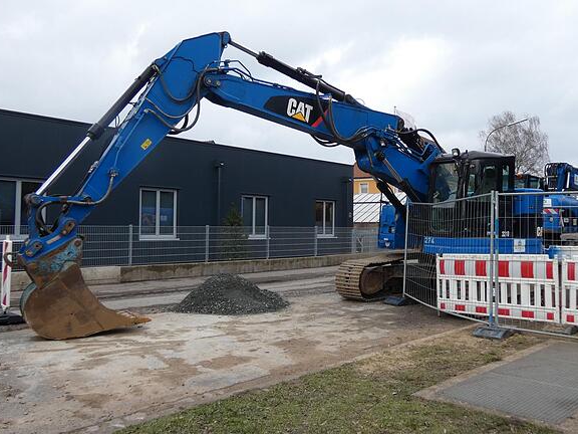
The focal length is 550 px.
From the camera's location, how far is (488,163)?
34.4ft

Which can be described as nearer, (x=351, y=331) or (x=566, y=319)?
(x=566, y=319)

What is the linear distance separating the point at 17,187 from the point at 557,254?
45.4 ft

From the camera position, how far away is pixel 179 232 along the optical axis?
1817 cm

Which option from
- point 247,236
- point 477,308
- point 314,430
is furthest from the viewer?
point 247,236

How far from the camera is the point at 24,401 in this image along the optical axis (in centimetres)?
521

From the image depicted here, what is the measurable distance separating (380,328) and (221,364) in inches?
131

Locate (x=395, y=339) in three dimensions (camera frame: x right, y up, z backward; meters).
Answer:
(1.56, -1.78, -8.03)

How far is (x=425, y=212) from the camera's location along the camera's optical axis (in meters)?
10.9

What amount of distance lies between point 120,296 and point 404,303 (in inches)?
259

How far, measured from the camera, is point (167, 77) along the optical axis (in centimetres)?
907

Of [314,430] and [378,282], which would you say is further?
[378,282]

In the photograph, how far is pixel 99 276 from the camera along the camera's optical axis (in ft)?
50.7

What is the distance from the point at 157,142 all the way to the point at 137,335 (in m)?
3.10

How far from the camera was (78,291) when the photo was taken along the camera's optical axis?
7.91 m

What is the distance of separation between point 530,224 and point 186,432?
8.08 m

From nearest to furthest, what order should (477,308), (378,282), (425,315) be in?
(477,308), (425,315), (378,282)

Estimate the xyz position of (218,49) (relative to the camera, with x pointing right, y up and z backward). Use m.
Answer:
(-1.22, 2.90, -9.63)

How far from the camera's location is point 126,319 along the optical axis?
8.52 metres

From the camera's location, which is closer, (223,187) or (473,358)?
(473,358)

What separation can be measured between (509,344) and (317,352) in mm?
2552

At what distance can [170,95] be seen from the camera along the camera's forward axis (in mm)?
9081

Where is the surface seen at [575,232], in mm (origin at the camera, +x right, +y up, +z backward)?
(5937, -322, -11246)
